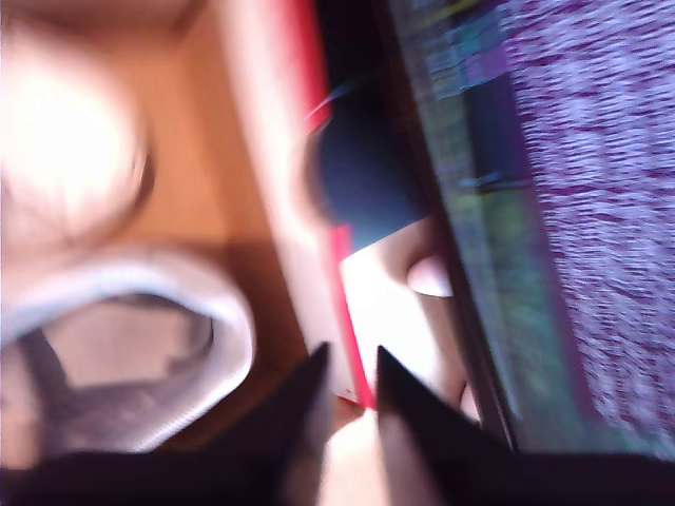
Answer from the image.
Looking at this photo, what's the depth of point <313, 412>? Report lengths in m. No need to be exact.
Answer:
0.10m.
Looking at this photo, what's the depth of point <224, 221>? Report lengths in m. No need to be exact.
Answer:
0.30m.
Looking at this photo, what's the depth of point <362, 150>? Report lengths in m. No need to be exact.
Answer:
0.34m.
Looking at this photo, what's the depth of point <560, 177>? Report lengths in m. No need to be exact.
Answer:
0.20m.
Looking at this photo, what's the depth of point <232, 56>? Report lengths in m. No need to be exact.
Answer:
0.23m.
